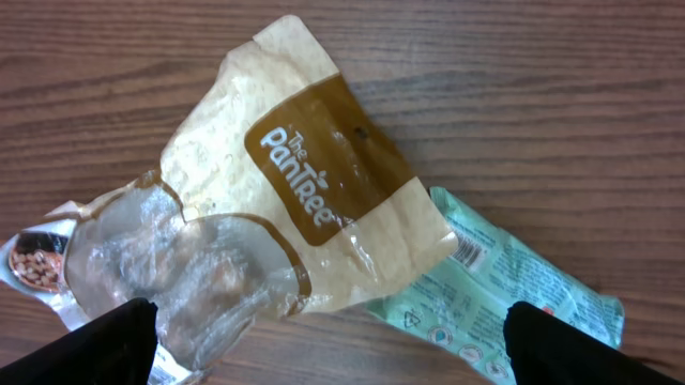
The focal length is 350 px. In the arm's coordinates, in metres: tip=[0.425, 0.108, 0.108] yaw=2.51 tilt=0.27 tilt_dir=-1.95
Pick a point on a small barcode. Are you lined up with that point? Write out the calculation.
Small barcode: pixel (467, 253)
Going straight down, the gripper lands at: (350, 237)
Offset right in the image ≈ 0.060 m
Offset up in the image ≈ -0.012 m
Image right, in the arm's axes = (cos(yaw), sin(yaw)) = (cos(2.51), sin(2.51)) = (-0.807, 0.590)
Image up, in the arm's axes = (-sin(yaw), cos(yaw)) = (-0.590, -0.807)
Move = offset right × image right + offset up × image up = 0.060 × (-0.807, 0.590) + (-0.012) × (-0.590, -0.807) = (-0.041, 0.045) m
New position = tip + move = (0.425, 0.108) + (-0.041, 0.045) = (0.384, 0.153) m
Distance to move = √((-0.041)² + 0.045²) = 0.061 m
Lined up (within 0.02 m)? 0.061 ≥ 0.02, so no
